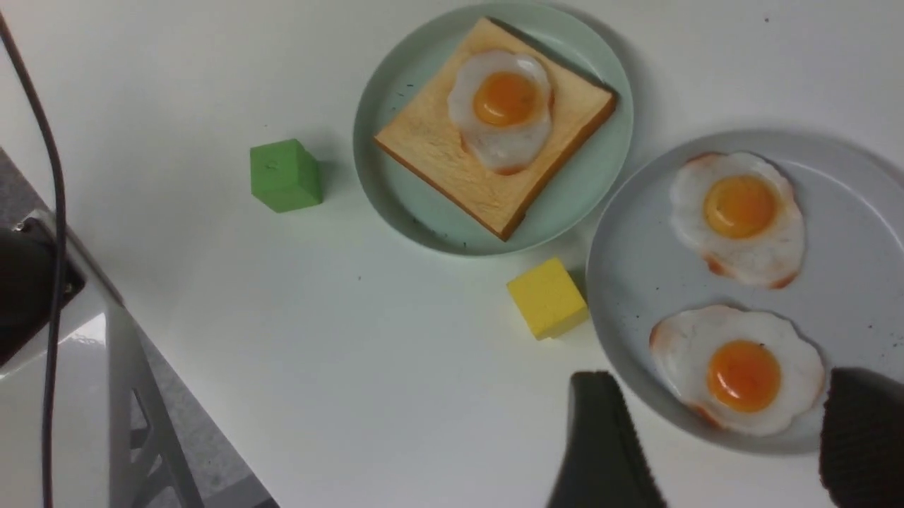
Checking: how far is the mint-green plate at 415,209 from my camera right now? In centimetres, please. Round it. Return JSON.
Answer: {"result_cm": 44}
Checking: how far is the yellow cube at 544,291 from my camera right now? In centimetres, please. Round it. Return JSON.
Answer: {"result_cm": 37}
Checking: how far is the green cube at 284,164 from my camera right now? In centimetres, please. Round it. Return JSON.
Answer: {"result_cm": 43}
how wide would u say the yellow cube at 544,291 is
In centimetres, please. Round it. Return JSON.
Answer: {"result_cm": 3}
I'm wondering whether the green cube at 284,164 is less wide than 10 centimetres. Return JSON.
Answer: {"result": true}
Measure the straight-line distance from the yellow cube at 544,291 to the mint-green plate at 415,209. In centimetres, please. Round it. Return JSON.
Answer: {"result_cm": 12}
